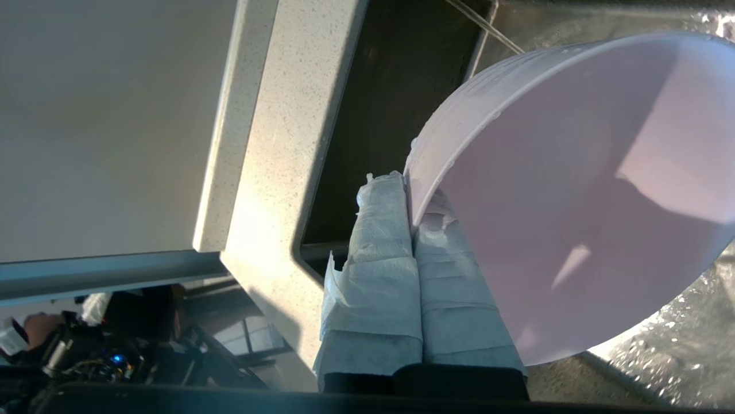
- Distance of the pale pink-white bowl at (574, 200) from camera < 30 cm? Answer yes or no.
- yes
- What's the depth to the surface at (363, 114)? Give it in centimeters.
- I'd estimate 45.7 cm.
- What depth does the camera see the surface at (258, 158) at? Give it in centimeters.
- It's roughly 53.6 cm from the lens.
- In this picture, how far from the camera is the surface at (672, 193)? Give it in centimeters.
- The camera is 16.6 cm from the surface at (672, 193).
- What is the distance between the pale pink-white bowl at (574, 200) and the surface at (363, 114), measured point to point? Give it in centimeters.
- My estimate is 31.3 cm.
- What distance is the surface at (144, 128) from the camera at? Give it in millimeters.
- Maybe 482 mm.
